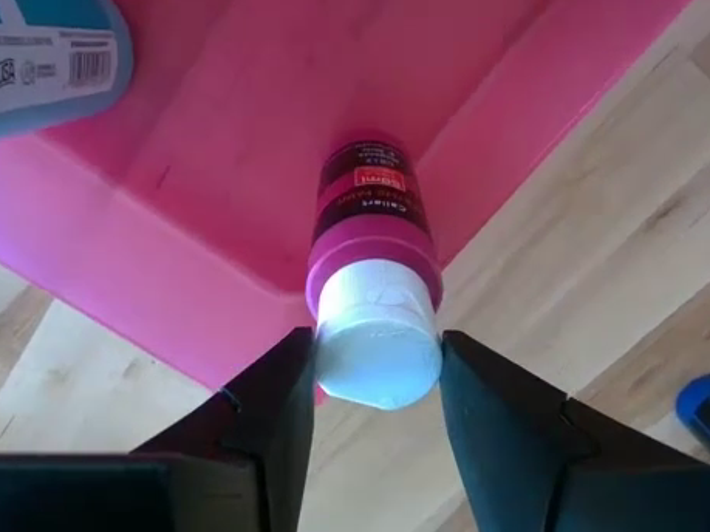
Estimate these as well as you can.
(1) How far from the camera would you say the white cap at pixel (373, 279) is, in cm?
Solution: 10.7 cm.
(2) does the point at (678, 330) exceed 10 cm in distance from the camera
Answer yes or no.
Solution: Yes.
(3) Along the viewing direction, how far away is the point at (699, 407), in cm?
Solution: 22.9 cm.
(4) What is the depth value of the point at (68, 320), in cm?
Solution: 22.1 cm.
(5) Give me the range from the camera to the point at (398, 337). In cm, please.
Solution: 9.9 cm.
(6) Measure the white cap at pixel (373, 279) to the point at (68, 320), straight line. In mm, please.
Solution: 178 mm.
